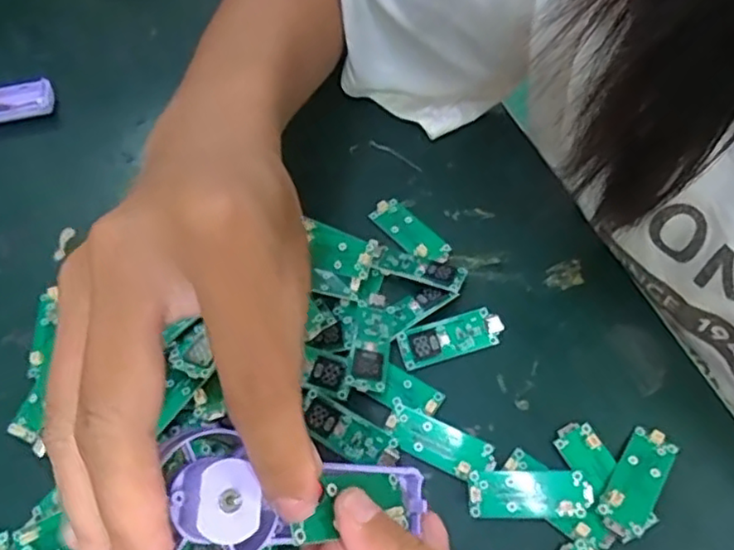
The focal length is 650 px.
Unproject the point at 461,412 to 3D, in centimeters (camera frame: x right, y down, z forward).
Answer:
(4.5, 6.5, 30.6)

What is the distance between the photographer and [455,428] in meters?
0.30

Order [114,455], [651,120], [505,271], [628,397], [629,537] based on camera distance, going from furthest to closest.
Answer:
1. [505,271]
2. [628,397]
3. [629,537]
4. [651,120]
5. [114,455]

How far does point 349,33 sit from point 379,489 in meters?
0.25

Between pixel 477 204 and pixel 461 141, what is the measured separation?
49 millimetres

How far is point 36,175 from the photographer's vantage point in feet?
1.29

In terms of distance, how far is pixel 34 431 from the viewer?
0.987ft

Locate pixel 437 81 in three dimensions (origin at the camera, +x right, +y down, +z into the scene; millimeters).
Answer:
(41, -112, 377)

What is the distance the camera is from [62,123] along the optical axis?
0.41 m

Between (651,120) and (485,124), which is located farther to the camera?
(485,124)

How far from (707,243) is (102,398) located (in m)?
0.24

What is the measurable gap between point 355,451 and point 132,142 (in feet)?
0.81

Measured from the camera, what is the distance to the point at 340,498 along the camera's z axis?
19.8 cm

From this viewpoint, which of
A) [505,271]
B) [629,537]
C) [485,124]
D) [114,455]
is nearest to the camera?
[114,455]

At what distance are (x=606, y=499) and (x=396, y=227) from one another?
0.561 ft

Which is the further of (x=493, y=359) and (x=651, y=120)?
(x=493, y=359)

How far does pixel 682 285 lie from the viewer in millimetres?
303

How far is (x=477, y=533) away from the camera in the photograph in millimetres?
277

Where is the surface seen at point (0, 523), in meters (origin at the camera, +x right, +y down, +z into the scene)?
(-0.158, 0.108, 0.281)

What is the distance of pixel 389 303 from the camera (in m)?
0.34

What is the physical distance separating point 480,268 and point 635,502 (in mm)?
134

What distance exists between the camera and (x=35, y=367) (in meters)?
0.32

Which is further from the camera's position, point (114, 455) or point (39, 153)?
point (39, 153)
